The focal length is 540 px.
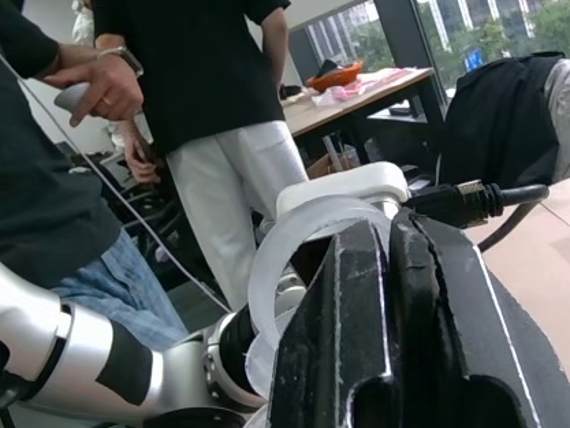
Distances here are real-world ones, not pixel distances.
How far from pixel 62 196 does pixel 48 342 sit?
23.00 inches

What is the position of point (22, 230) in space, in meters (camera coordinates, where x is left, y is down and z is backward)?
(0.379, 0.024, -0.814)

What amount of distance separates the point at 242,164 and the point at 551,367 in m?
1.299

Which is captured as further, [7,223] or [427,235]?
[7,223]

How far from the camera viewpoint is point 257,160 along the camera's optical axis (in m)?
1.324

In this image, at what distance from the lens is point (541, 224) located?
1.926ft

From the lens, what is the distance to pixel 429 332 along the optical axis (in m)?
0.067

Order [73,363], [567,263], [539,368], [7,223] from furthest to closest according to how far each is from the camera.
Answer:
1. [7,223]
2. [567,263]
3. [73,363]
4. [539,368]

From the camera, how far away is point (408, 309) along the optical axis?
0.222 ft

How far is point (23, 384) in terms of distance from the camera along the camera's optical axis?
31.6 centimetres

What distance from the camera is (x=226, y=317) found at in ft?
1.234

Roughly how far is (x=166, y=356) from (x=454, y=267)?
337mm

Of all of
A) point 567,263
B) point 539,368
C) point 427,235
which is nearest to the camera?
point 539,368

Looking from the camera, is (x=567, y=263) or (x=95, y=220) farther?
(x=95, y=220)

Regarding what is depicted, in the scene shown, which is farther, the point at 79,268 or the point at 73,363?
the point at 79,268

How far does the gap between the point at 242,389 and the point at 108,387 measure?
81 mm

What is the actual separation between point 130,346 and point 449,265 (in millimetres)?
320

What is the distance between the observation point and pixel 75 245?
2.790ft

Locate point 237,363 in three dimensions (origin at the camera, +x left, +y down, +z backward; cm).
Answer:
(2.9, 9.4, -34.6)

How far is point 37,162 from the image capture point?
2.776 ft

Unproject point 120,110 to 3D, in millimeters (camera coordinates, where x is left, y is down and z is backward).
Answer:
(252, -161, -856)

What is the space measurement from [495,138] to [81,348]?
0.835 m

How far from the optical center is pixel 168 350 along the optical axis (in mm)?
387
